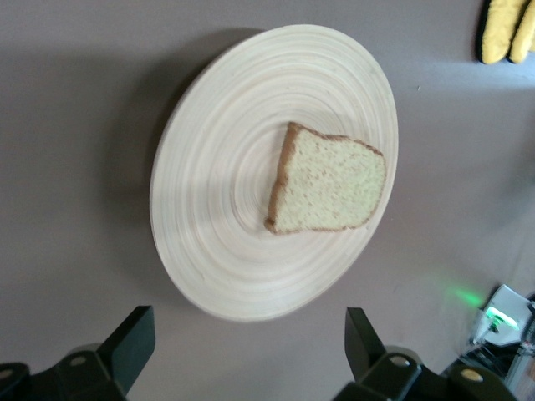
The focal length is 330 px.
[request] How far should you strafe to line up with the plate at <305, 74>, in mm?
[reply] 44 millimeters right
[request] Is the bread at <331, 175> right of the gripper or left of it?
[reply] Right
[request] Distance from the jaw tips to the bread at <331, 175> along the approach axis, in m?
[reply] 0.206 meters
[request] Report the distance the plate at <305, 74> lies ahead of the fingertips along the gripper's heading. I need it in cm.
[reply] 16.0 centimeters
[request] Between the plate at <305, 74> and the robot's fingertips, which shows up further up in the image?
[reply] The plate at <305, 74>
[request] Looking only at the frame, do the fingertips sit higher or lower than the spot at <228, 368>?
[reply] Higher
